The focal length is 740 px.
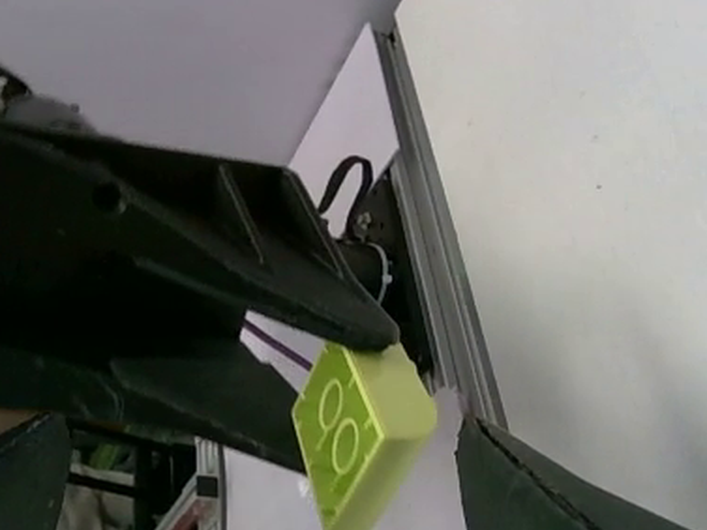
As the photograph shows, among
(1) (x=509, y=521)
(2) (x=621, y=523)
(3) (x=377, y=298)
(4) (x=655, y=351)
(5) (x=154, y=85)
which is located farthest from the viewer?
(5) (x=154, y=85)

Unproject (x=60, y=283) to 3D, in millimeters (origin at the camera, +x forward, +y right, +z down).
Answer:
(214, -88, 5)

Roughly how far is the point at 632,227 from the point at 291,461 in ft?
0.916

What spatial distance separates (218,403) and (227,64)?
674 mm

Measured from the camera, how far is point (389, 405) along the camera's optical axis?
0.535 ft

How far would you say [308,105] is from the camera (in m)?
0.873

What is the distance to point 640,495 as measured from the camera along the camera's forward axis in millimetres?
359

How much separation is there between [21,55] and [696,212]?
26.90 inches

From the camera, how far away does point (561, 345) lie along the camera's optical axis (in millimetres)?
432

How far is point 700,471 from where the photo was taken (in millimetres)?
335

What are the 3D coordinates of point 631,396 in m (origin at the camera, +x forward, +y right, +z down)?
(0.380, 0.141, 0.067)

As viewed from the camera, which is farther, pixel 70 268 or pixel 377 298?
pixel 377 298

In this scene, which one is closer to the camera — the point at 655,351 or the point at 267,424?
the point at 267,424

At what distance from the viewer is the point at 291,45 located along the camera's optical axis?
2.660ft

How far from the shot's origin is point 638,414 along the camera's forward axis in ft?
1.221

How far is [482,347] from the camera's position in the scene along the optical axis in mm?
499

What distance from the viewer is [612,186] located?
425 mm

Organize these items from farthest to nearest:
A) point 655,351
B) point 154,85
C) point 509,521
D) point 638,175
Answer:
point 154,85 > point 638,175 > point 655,351 > point 509,521

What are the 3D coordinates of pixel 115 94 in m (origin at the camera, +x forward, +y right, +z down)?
(0.828, -0.268, -0.190)

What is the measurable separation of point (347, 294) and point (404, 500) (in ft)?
1.255

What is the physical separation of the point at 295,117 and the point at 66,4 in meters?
0.274

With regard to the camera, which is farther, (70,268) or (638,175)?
(638,175)

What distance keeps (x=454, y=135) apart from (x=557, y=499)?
0.511m
